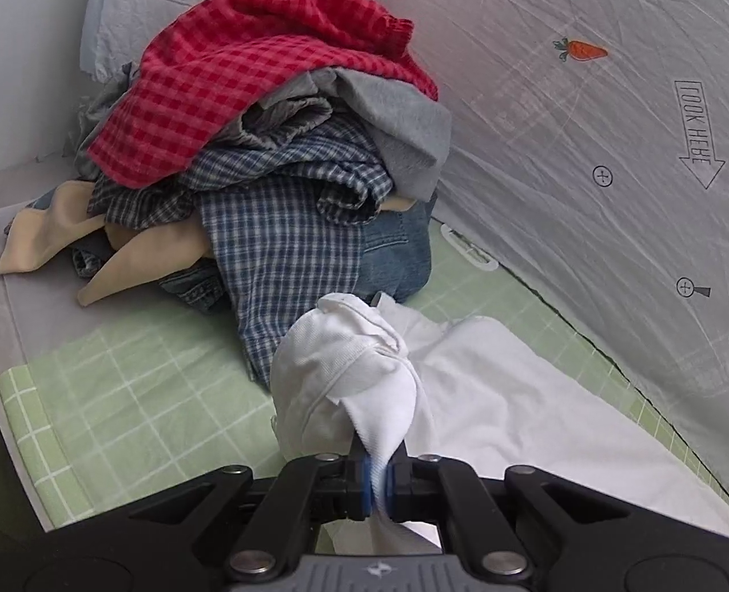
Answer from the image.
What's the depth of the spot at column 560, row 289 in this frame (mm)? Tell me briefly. The depth is 580 mm.
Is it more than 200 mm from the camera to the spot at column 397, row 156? Yes
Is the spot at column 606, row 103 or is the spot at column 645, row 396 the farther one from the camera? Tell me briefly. Probably the spot at column 645, row 396.
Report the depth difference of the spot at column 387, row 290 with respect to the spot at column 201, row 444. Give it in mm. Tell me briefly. 125 mm more distance.
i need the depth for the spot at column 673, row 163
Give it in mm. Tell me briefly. Roughly 428 mm.
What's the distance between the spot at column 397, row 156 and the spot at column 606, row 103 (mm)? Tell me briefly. The distance is about 328 mm.
